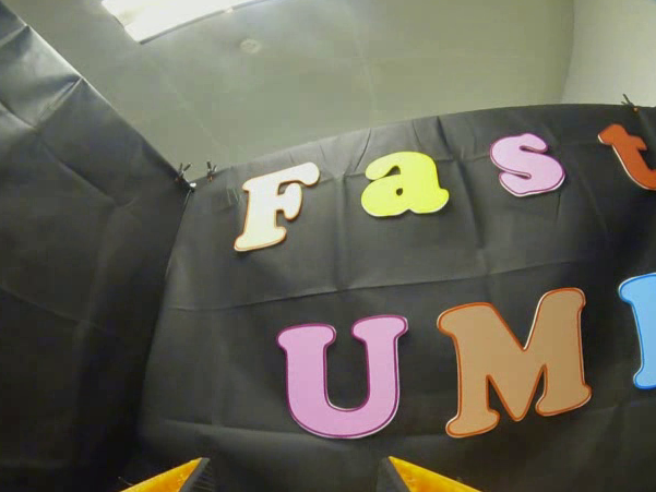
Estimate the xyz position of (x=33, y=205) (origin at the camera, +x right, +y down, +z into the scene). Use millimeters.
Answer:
(-577, -123, 500)

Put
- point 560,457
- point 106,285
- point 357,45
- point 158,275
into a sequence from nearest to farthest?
point 560,457, point 106,285, point 158,275, point 357,45

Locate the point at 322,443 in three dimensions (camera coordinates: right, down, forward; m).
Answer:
(-0.003, 0.456, 0.599)

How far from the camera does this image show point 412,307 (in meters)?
0.69

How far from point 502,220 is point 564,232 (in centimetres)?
15.2

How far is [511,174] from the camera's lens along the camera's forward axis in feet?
2.52

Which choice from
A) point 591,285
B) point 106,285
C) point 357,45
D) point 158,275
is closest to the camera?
point 591,285

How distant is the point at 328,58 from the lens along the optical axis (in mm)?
1522

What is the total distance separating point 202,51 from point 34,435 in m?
1.86

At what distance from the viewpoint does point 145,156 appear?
89.2cm

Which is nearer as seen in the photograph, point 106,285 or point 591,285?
point 591,285

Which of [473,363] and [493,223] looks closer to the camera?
[473,363]

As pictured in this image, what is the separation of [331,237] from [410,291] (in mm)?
257

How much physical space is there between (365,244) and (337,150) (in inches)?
15.74

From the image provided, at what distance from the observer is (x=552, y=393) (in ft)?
1.61

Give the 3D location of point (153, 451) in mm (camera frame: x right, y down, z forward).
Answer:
(-437, 573, 637)

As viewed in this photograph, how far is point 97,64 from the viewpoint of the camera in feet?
4.36

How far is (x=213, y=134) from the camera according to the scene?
1.87 m

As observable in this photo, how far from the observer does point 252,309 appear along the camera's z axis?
2.668 feet

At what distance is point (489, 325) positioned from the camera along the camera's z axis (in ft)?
1.97

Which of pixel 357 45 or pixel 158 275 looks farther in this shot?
pixel 357 45

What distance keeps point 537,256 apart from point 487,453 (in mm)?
458

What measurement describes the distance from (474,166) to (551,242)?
0.30 meters
